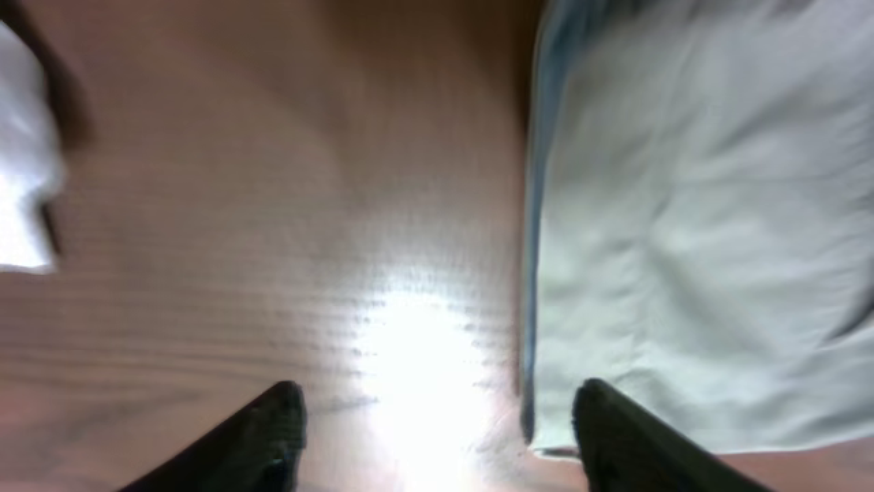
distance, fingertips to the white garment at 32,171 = 13 centimeters
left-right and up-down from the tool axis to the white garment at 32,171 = 12 centimeters to the left, 4 centimeters up
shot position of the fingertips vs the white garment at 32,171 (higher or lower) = lower
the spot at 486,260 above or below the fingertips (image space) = above
